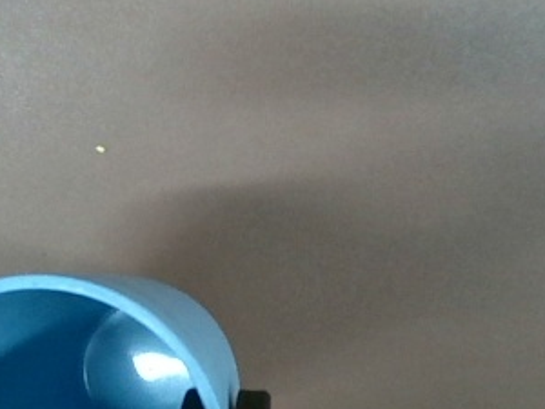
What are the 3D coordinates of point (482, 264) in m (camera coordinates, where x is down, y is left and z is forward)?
(0.023, -0.081, 0.274)

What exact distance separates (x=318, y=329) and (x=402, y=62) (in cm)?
10.5

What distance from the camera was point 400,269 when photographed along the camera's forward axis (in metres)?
0.27

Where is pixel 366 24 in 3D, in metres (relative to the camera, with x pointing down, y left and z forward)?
(-0.064, -0.033, 0.251)

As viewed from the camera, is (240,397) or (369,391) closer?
(240,397)

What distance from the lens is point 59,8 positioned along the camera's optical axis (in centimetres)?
23.8

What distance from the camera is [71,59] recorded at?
242mm

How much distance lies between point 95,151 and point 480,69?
0.469ft

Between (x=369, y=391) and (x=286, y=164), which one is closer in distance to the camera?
(x=286, y=164)

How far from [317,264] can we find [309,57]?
7.7 centimetres

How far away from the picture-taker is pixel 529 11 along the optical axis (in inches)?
10.08

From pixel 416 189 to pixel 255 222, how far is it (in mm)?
62

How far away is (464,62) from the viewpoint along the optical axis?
25.7 cm

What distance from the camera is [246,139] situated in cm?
25.4

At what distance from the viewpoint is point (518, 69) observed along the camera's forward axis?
260mm

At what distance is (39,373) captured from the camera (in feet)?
0.70

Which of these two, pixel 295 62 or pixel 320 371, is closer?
pixel 295 62

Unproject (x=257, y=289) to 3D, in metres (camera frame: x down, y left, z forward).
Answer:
(0.032, 0.006, 0.266)

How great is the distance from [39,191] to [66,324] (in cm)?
5.1

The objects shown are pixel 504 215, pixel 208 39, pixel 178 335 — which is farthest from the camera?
pixel 504 215

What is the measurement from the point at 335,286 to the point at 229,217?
0.05m

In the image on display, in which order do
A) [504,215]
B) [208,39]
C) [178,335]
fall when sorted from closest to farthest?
[178,335]
[208,39]
[504,215]

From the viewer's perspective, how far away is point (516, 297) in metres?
0.28
